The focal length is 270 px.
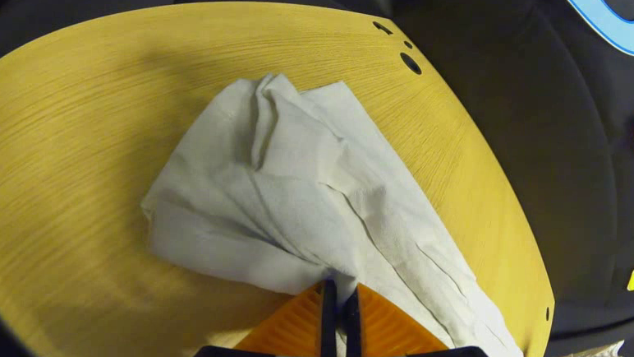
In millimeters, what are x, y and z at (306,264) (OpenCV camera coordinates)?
(-6, 52, 134)

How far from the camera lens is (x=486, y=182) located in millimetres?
374

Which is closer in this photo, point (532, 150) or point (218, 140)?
point (218, 140)

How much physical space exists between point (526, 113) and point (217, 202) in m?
0.527

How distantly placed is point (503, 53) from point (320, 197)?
0.455 metres

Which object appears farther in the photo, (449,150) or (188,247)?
(449,150)

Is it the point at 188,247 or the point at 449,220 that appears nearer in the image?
the point at 188,247

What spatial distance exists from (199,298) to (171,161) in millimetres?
75

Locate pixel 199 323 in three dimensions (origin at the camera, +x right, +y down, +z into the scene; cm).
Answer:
(-5.8, 7.8, 9.9)

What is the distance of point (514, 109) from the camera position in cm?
38.5

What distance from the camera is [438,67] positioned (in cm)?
46.8

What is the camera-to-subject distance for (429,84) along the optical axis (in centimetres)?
40.1

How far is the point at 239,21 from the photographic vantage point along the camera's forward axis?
0.190 metres

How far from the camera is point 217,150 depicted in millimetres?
132

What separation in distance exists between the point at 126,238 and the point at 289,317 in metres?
0.083

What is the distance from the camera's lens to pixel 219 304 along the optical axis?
0.356 feet

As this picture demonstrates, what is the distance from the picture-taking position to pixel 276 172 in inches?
5.64

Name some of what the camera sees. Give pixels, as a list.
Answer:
- yellow wooden table [62, 145]
